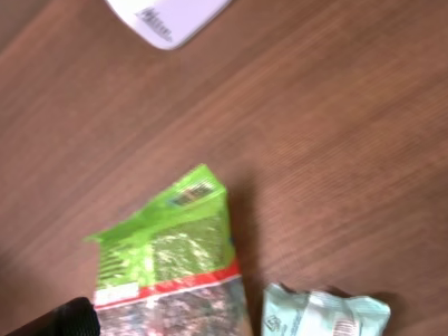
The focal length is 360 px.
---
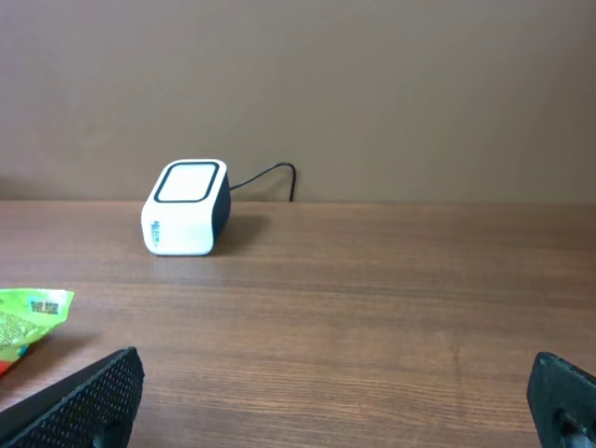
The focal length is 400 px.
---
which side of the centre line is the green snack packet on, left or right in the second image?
left
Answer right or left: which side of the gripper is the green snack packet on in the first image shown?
right
